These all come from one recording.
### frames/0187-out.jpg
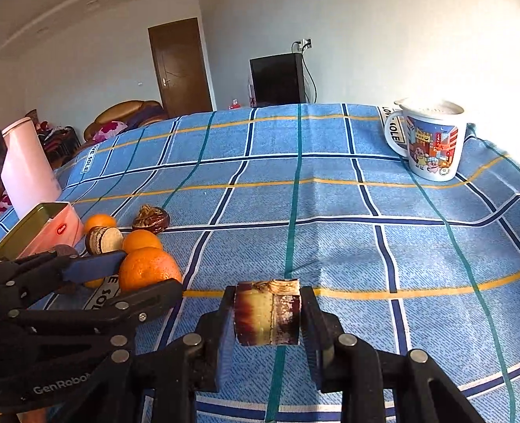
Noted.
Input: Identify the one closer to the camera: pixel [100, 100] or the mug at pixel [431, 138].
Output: the mug at pixel [431, 138]
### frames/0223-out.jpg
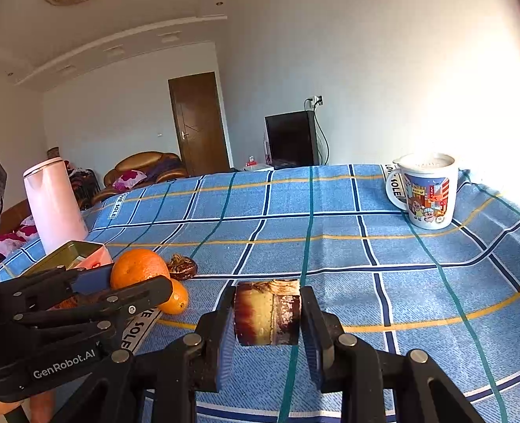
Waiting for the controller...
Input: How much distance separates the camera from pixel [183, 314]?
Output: 21.7 cm
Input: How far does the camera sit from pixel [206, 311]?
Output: 21.7 cm
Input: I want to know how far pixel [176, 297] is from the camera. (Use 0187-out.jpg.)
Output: 13.8 cm
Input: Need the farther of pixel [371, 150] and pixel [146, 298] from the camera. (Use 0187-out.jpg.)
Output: pixel [371, 150]
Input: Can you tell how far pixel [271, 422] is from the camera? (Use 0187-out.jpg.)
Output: 8.5 cm
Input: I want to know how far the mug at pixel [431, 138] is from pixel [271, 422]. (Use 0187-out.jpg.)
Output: 31.3 cm
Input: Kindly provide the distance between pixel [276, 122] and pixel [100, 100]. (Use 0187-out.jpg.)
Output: 433.1 cm
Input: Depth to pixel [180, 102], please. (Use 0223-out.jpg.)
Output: 400.8 cm
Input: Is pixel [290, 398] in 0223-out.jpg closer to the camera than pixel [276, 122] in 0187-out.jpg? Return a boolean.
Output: true
